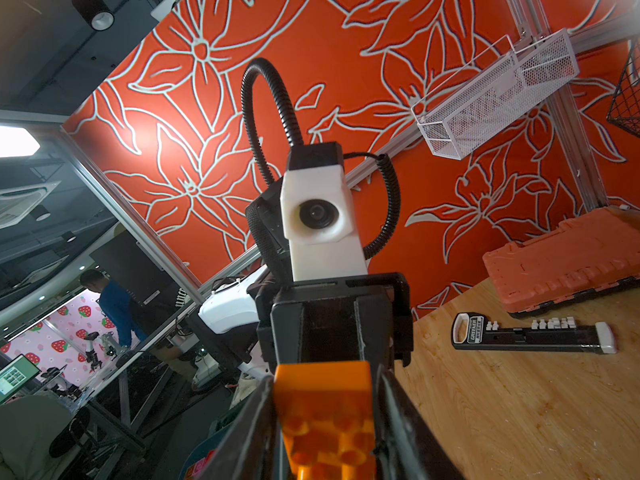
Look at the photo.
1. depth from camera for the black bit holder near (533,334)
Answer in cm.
52.4 cm.
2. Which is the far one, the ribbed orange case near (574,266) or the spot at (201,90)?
The spot at (201,90).
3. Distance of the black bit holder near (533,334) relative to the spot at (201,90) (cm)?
85.6 cm.
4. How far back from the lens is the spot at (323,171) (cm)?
16.2 cm.
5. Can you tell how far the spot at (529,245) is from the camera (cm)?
64.4 cm.
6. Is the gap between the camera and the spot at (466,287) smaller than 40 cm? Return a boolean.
False
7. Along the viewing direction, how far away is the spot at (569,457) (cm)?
38.3 cm.
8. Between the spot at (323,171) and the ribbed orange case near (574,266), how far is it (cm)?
63.7 cm.
